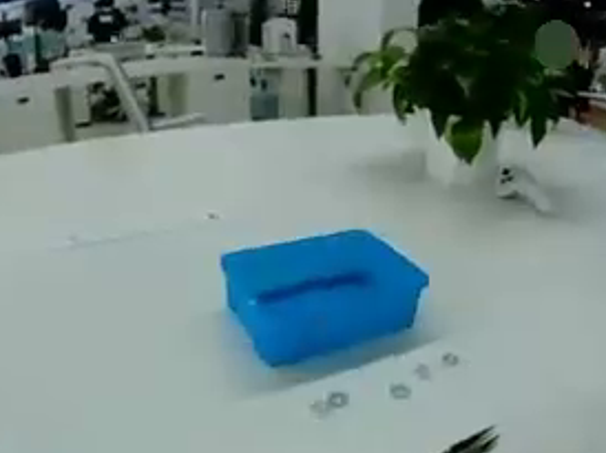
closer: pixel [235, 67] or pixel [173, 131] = Pixel [173, 131]
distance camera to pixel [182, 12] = 471.4 cm
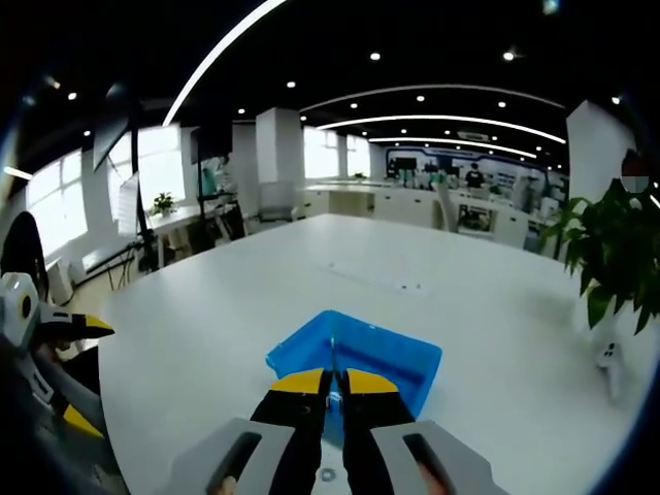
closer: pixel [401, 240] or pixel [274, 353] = Pixel [274, 353]
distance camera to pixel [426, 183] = 444.3 cm
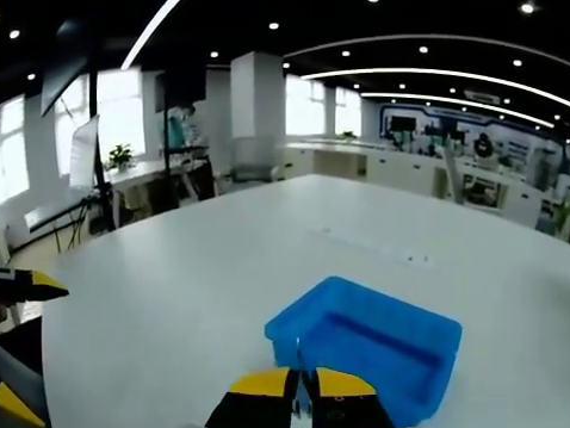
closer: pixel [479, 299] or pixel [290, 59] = Pixel [479, 299]
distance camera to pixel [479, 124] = 385.6 cm
